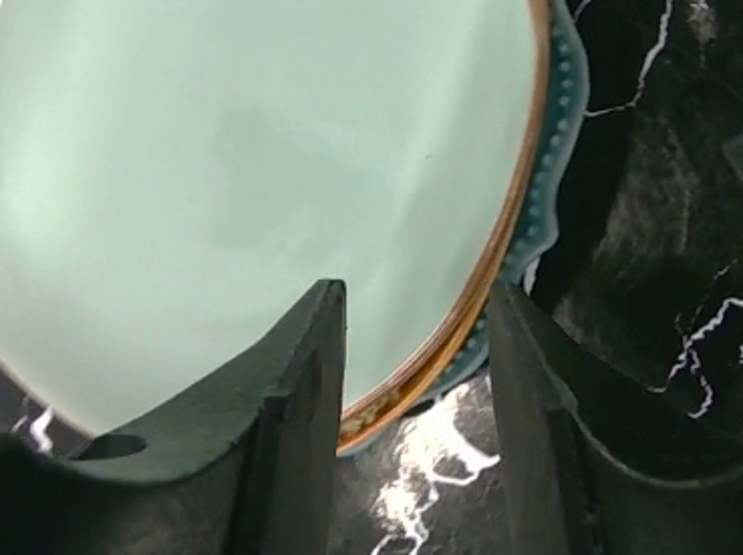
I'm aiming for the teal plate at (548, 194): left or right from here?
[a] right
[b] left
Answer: a
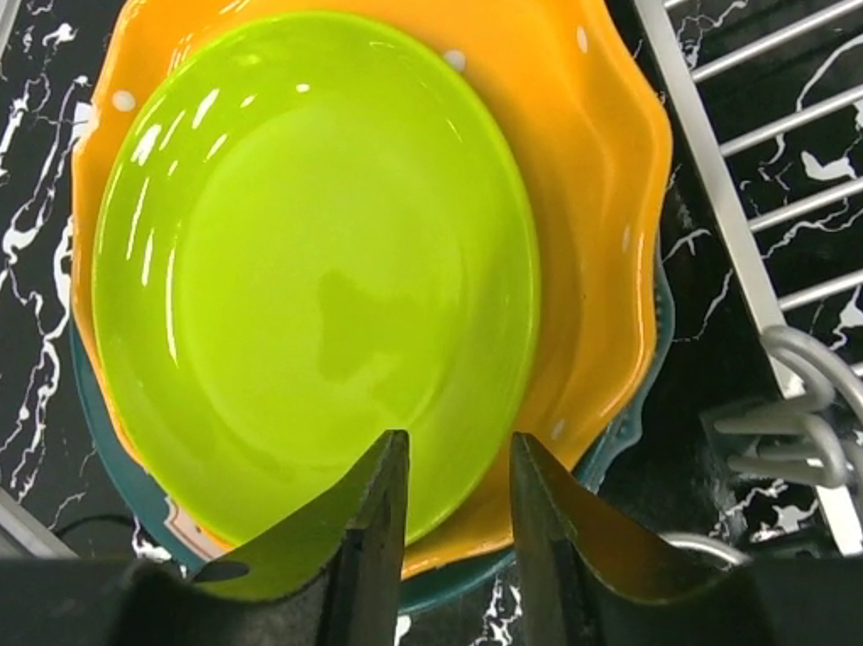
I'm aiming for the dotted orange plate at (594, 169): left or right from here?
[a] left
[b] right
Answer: b
